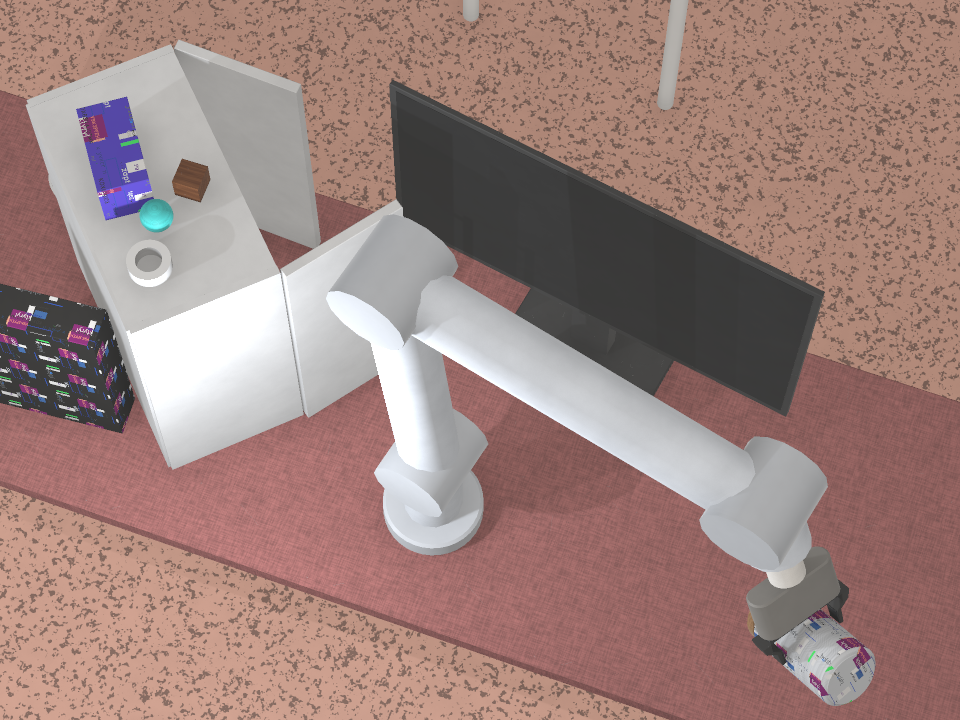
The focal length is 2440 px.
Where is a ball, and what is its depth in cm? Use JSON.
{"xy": [156, 215], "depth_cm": 285.6}
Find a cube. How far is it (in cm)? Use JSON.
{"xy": [191, 180], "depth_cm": 288.1}
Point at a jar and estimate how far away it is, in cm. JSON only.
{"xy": [826, 658], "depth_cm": 274.6}
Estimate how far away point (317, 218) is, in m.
3.296
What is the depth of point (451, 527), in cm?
315.7
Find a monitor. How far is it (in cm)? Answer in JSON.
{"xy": [601, 259], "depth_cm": 302.0}
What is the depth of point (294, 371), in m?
3.126
